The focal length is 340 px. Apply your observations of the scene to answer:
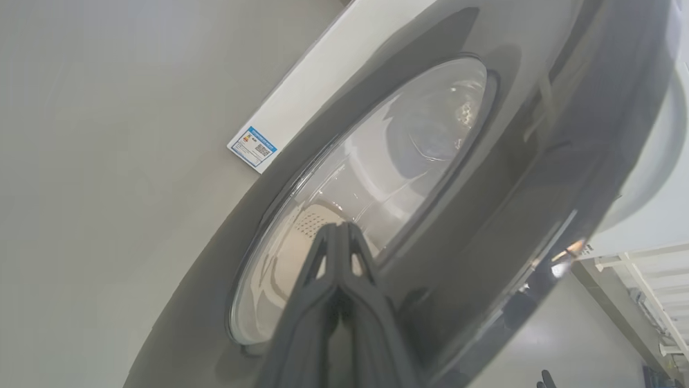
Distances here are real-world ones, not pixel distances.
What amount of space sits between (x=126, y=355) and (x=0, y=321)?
173 millimetres

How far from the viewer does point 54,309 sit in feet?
1.64

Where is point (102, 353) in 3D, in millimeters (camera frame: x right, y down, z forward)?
(-370, 244, 510)

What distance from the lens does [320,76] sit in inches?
19.36

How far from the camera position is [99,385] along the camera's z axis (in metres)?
0.49

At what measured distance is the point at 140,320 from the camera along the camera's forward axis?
55.2cm

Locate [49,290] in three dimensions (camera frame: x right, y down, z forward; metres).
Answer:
(-0.444, 0.146, 0.502)

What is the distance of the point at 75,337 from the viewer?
1.641 feet

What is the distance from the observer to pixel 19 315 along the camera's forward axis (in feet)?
1.55

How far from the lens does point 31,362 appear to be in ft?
1.51

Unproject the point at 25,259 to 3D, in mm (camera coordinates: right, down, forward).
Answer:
(-478, 98, 498)

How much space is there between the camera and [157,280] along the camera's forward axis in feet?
1.90

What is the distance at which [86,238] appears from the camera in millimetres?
530
